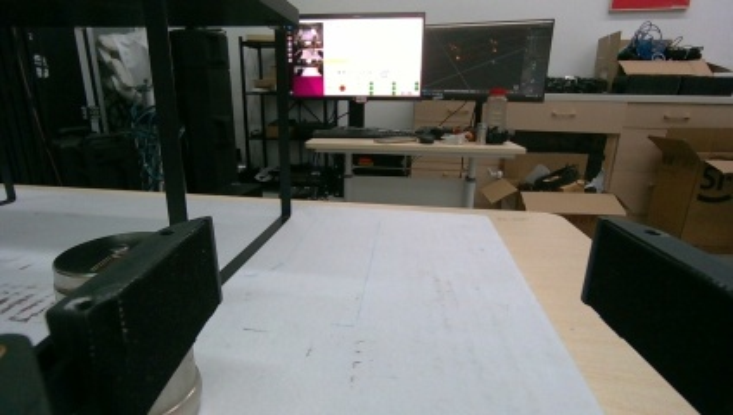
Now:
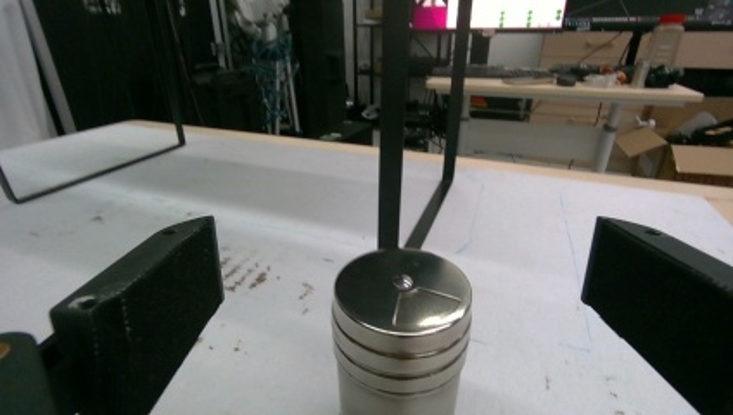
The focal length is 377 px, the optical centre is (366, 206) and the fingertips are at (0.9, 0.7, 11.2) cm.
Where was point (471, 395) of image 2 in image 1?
[239, 369]
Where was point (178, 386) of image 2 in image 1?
out of view
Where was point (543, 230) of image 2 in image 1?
[354, 248]
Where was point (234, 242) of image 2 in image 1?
[42, 281]
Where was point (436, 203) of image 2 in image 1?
[268, 234]
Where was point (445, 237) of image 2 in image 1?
[265, 259]
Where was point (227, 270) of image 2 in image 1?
[26, 305]
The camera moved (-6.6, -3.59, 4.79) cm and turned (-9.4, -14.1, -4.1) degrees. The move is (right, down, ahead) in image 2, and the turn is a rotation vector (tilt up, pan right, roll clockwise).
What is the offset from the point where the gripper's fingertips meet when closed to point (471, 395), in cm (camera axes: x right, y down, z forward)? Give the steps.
In image 1: (239, 369)
Lens distortion: small
Without the rotation = (239, 369) rotated by (9.4, 14.1, 4.1) degrees = (332, 288)
Shift in x = 332 − 471 = -139 px
Pixels from centre = 332 − 366 = -34 px
Depth = (focal length × move right − pixels from centre × move ahead) / shift = (377 × (-6.6) − (-34) × 4.79) / (-139) = (-2488.2 − (-162.86)) / (-139) = -2325.34 / (-139) = 16.7 cm
Right of the camera = (x − centre x) × depth / focal length = (471 − 366) × 16.7 / 377 = 4.7 cm
Down from the camera = (y − centre y) × depth / focal length = (395 − 206) × 16.7 / 377 = 8.4 cm
Offset = (right, down, depth) − fingertips = (4.7, 8.4, 16.7) − (0.9, 0.7, 11.2) = (3.8, 7.7, 5.5) cm
Would the fingertips close on that exact spot? no
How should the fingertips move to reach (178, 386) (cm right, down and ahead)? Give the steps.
In image 1: out of view, so can't triangulate
Estimated depth ≈ 17.0 cm
Right of the camera = (x − centre x) × depth / focal length = (178 − 366) × 17.0 / 377 = -8.5 cm
Down from the camera = (y − centre y) × depth / focal length = (386 − 206) × 17.0 / 377 = 8.1 cm
Offset = (right, down, depth) − fingertips = (-8.5, 8.1, 17.0) − (0.9, 0.7, 11.2) = (-9.4, 7.4, 5.8) cm
Would the fingertips close on that exact spot? no
